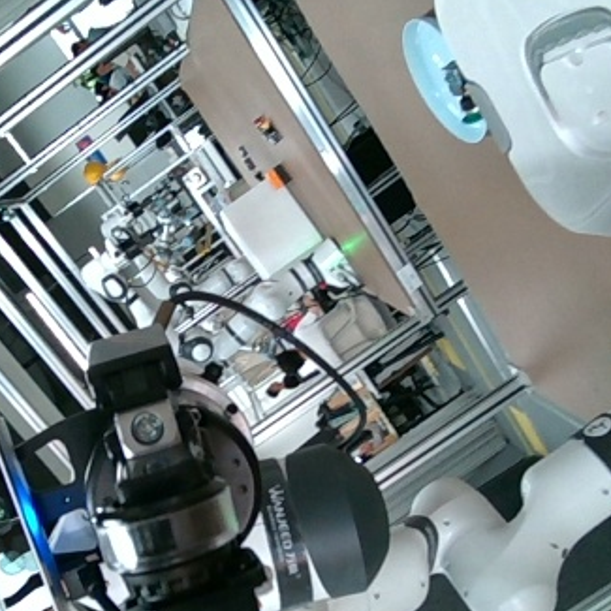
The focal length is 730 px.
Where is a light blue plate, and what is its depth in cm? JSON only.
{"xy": [427, 55], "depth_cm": 95.4}
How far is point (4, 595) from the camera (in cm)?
32.9
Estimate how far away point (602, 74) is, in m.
0.434
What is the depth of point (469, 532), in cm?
97.7
